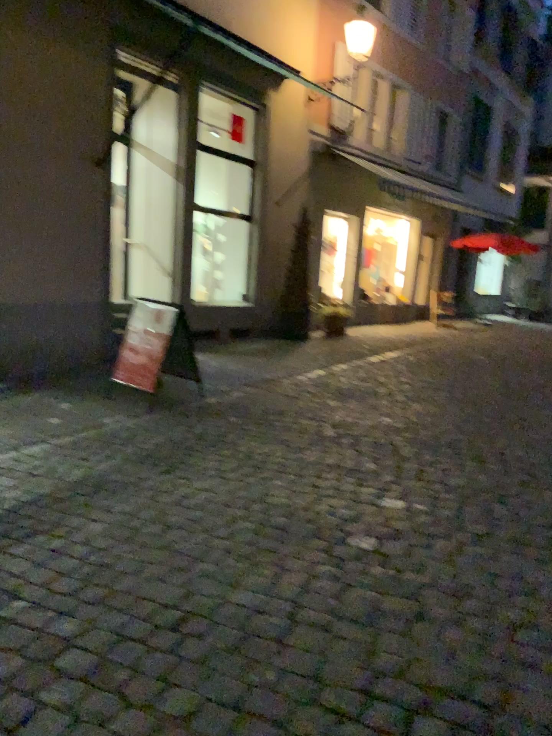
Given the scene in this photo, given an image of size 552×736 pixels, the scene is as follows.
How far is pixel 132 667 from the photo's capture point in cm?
209

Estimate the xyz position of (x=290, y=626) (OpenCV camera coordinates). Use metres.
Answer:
(0.06, 1.00, 2.30)

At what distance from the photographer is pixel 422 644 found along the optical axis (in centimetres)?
217

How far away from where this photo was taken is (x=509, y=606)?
2406 mm

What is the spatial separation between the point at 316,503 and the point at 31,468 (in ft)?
6.54

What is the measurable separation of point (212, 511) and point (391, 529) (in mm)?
980

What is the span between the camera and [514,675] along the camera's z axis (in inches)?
78.5

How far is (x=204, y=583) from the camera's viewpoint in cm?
262

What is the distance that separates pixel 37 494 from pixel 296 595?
1939mm

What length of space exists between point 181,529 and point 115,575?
20.6 inches

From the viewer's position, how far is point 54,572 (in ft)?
9.06

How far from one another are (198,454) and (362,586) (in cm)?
209

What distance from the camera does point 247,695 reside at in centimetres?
193

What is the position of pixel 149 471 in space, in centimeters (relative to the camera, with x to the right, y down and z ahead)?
(-84, 75, 408)

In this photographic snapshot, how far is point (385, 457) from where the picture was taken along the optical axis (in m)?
4.35

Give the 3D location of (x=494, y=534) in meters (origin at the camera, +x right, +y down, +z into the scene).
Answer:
(1.10, 0.88, 3.07)

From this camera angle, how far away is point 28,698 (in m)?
1.93
